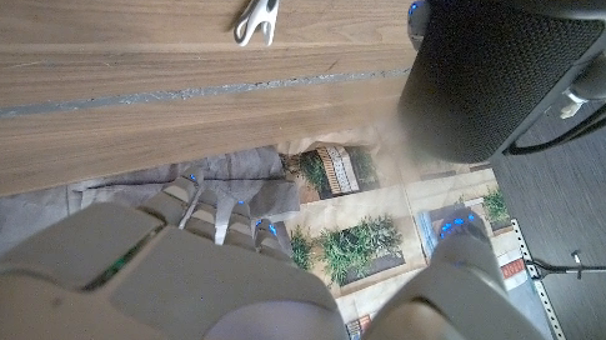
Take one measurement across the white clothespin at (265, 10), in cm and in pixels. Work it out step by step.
True size ≈ 2.6 cm
Edges: (246, 7), (277, 12)
Apparent size = √((277 − 246)² + (12 − 7)²) = 31 px
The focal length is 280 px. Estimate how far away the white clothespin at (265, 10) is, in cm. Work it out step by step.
Distance from the camera = focal length × true size / apparent size = 280 × 2.6 / 31 = 23.5 cm
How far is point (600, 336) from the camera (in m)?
1.639
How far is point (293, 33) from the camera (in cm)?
29.6
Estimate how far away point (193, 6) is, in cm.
22.3
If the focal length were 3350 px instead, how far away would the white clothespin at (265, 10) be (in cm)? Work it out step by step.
Distance from the camera = focal length × true size / apparent size = 3350 × 2.6 / 31 = 281.0 cm
